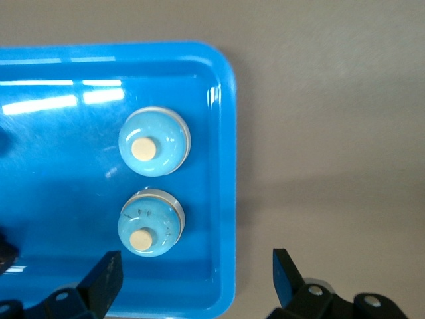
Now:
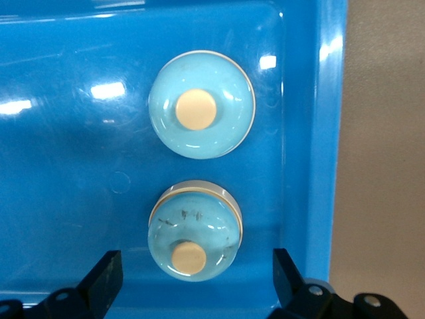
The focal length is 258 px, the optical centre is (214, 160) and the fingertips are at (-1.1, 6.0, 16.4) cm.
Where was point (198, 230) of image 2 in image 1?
[148, 222]
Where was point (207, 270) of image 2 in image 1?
[154, 248]
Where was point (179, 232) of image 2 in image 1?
[136, 223]
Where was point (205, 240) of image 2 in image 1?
[152, 229]
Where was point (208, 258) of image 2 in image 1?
[153, 240]
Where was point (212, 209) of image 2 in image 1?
[158, 209]
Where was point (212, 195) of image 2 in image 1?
[161, 199]
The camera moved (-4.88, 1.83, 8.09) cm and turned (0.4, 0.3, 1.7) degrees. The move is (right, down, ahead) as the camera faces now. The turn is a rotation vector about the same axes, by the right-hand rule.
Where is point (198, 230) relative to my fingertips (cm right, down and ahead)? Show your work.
In image 1: (148, 222)
Lens distortion: small
With the camera's turn undone = (148, 222) rotated by (-0.4, -0.3, -1.7) degrees = (148, 226)
Disparity in x = 148 - 198 = -50 px
Pixels from centre = 148 - 214 = -66 px
Depth = (focal length · move right - pixels from centre · move ahead) / disparity = (258 · (-4.88) - (-66) · 8.09) / (-50) = (-1259.04 - (-533.94)) / (-50) = -725.1 / (-50) = 14.5 cm
Right of the camera = (x - centre x) · depth / focal length = (198 - 214) · 14.5 / 258 = -0.9 cm
Down from the camera = (y - centre y) · depth / focal length = (230 - 160) · 14.5 / 258 = 3.9 cm
Offset = (right, down, depth) - fingertips = (-0.9, 3.9, 14.5) - (-1.1, 6.0, 16.4) = (0.2, -2.1, -1.9) cm
Would the fingertips close on that exact spot? no
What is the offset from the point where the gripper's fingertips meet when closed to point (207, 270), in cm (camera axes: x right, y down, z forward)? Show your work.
In image 1: (154, 248)
Lens distortion: small
With the camera's turn undone = (154, 248) rotated by (-0.4, -0.3, -1.7) degrees = (155, 252)
Disparity in x = 155 - 207 = -52 px
Pixels from centre = 155 - 214 = -59 px
Depth = (focal length · move right - pixels from centre · move ahead) / disparity = (258 · (-4.88) - (-59) · 8.09) / (-52) = (-1259.04 - (-477.31)) / (-52) = -781.73 / (-52) = 15.0 cm
Right of the camera = (x - centre x) · depth / focal length = (207 - 214) · 15.0 / 258 = -0.4 cm
Down from the camera = (y - centre y) · depth / focal length = (270 - 160) · 15.0 / 258 = 6.4 cm
Offset = (right, down, depth) - fingertips = (-0.4, 6.4, 15.0) - (-1.1, 6.0, 16.4) = (0.7, 0.4, -1.4) cm
Would the fingertips close on that exact spot? yes
